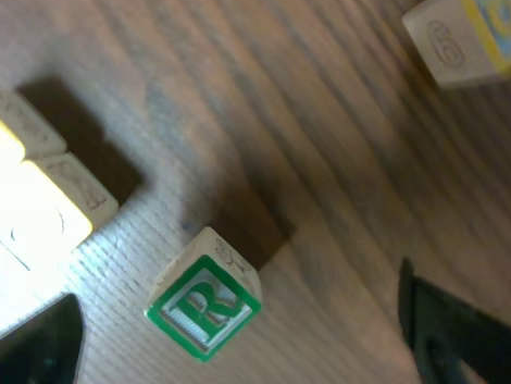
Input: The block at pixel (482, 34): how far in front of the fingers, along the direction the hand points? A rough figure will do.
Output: 4 cm along the approach axis.
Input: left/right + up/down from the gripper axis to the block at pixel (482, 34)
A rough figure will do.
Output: Shift 7 cm to the right and 7 cm up.
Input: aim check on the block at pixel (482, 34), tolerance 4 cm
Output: no
